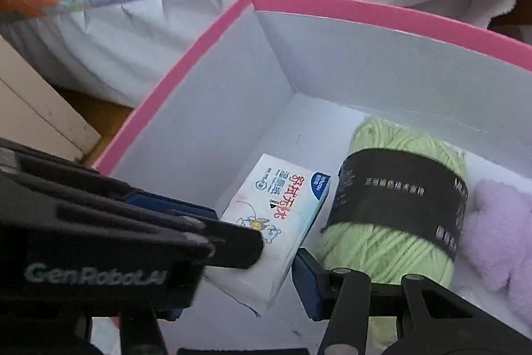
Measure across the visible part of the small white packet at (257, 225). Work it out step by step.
True size ≈ 3.7 cm
Edge pixels: (226, 210), (298, 246)
Size in the image = sqrt((298 - 226)^2 + (246 - 210)^2) = 80 px
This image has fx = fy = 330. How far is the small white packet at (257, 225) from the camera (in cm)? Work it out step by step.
Depth = focal length * true size / size in the image = 330 * 3.7 / 80 = 15.3 cm
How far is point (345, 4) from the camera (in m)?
0.150
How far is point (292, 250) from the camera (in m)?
0.136
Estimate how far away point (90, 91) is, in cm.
40.6
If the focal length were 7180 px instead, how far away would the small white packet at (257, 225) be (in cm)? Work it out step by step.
Depth = focal length * true size / size in the image = 7180 * 3.7 / 80 = 332.1 cm
